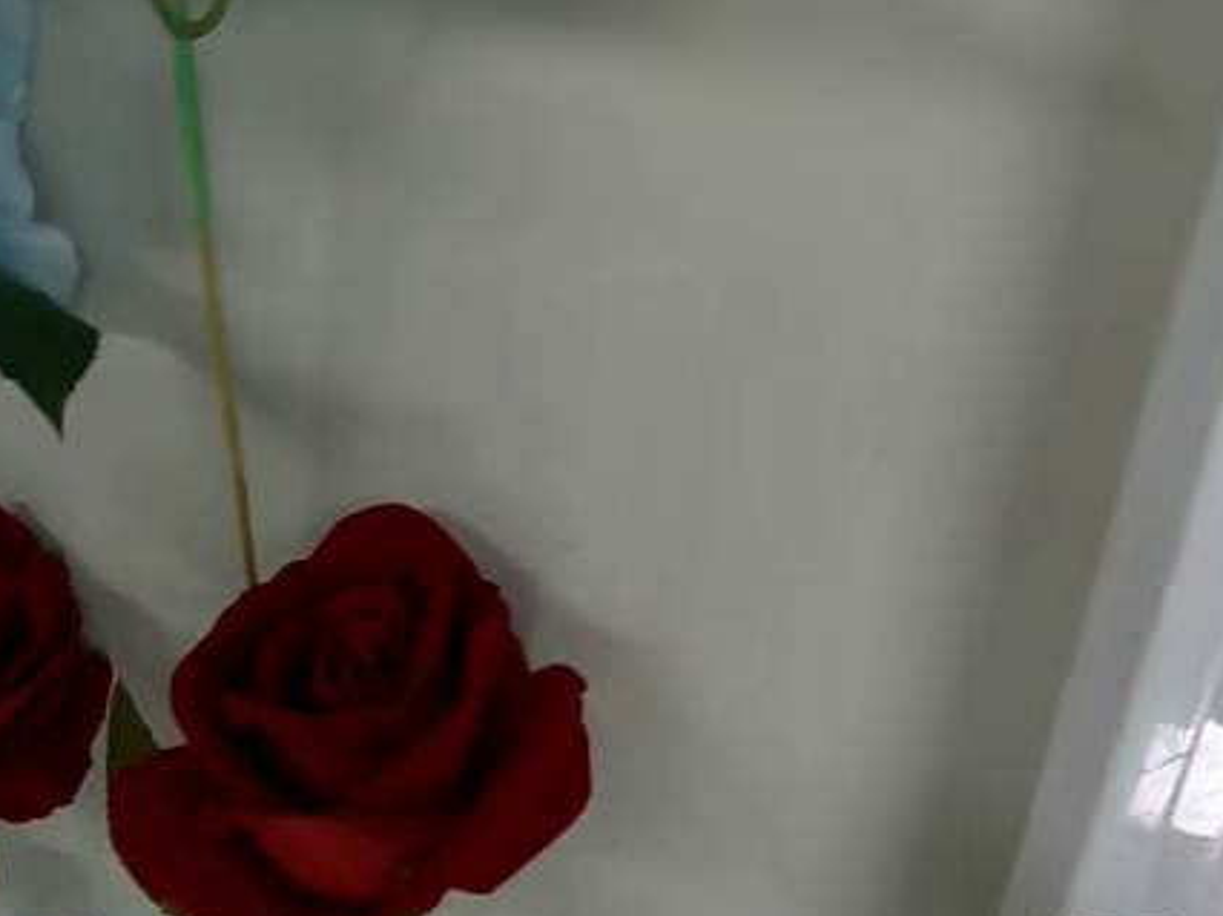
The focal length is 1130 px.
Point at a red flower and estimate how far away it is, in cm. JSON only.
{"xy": [354, 765], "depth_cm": 21.2}
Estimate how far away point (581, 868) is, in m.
0.273
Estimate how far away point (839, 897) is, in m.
0.256
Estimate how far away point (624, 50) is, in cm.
20.9
